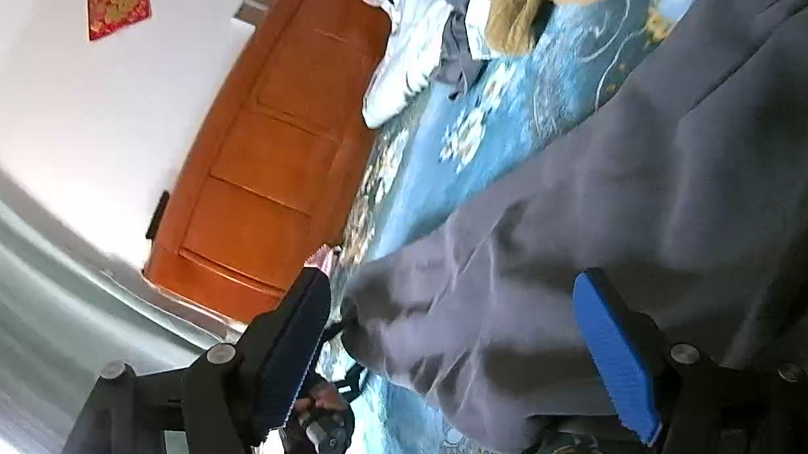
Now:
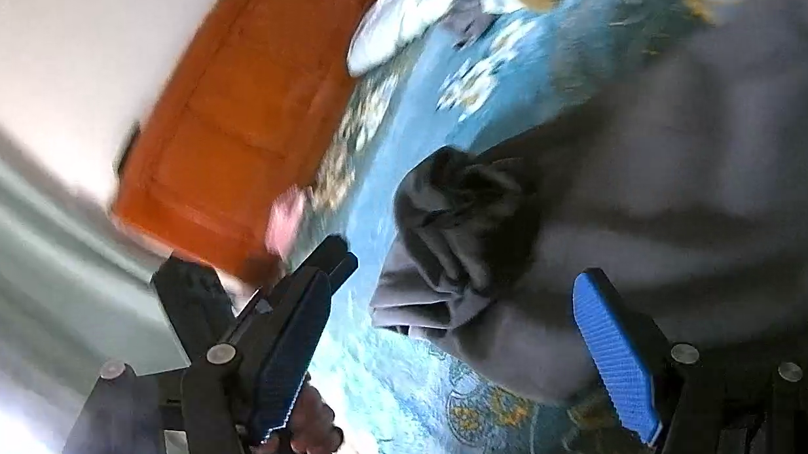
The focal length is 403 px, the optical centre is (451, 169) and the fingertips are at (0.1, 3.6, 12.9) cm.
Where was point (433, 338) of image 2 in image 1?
[422, 391]
